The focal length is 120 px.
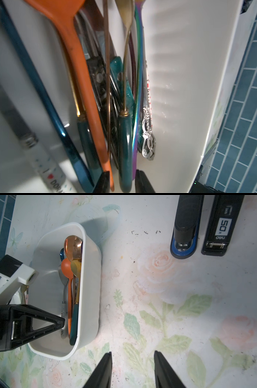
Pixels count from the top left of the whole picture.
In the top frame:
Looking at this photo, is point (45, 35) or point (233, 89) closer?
point (45, 35)

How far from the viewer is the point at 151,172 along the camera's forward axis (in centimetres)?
14.2

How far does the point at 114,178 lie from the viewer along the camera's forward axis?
0.12m

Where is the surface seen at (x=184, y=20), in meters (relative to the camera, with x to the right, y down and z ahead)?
(0.043, -0.055, 0.101)

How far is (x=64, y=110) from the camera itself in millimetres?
84

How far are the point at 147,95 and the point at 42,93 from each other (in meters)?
0.09

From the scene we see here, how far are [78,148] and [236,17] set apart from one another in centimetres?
13.8

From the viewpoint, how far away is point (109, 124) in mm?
96

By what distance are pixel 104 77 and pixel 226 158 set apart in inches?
33.95

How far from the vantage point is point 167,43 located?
0.12 metres

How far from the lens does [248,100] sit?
56.4 cm

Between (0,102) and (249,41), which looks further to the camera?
(249,41)

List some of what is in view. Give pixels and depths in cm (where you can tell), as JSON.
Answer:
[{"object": "orange spoon", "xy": [71, 41]}, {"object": "storage box", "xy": [189, 79], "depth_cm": 11.4}, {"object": "ornate silver handle", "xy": [147, 137], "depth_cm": 13.7}]

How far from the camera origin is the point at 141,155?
153 millimetres

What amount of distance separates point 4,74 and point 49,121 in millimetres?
34

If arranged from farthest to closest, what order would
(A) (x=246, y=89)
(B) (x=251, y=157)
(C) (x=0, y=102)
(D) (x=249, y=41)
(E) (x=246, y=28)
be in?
(B) (x=251, y=157), (A) (x=246, y=89), (D) (x=249, y=41), (E) (x=246, y=28), (C) (x=0, y=102)

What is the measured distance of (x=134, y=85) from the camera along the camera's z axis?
104mm

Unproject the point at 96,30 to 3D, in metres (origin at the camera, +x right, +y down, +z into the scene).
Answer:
(-0.021, -0.040, 0.081)
